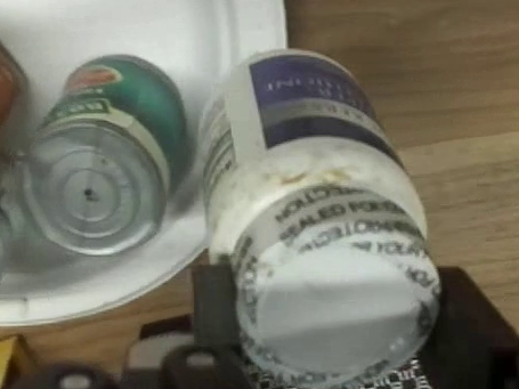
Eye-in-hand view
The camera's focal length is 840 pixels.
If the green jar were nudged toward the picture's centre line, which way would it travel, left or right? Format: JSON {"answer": "right"}
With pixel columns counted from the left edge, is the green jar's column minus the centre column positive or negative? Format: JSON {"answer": "negative"}
